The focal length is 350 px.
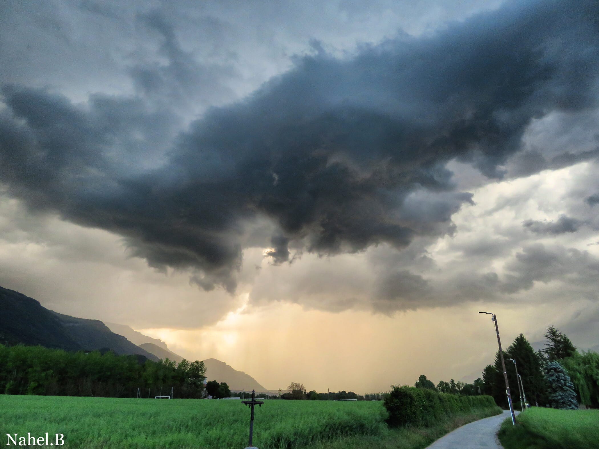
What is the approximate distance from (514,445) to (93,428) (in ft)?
86.3

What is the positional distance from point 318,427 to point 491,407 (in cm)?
6453

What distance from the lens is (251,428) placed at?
1434 cm

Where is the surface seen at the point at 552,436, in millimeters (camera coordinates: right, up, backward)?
(12156, -10179, -16766)

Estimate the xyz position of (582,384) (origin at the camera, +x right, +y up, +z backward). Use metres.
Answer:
(43.19, -24.52, -53.38)

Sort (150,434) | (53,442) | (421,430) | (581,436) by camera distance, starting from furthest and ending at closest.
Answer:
1. (421,430)
2. (150,434)
3. (53,442)
4. (581,436)

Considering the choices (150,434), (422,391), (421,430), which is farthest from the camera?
(422,391)

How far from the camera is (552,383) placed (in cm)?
5809

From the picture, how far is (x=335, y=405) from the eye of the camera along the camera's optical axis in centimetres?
5125

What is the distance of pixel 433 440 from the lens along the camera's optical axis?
2719 centimetres

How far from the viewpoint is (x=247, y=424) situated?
24516mm

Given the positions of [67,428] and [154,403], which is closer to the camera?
[67,428]

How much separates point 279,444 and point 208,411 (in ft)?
65.8

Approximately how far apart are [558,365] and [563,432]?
54.1m

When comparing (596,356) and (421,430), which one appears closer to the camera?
(421,430)

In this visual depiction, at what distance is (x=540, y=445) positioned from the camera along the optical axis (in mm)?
18406

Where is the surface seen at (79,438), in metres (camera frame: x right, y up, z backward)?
(-11.63, -11.30, -18.47)

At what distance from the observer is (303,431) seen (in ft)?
68.3

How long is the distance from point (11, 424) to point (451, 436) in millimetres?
32422

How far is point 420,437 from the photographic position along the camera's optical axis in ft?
84.0

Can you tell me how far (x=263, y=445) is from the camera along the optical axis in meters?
18.0

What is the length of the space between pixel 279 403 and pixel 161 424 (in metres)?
37.3
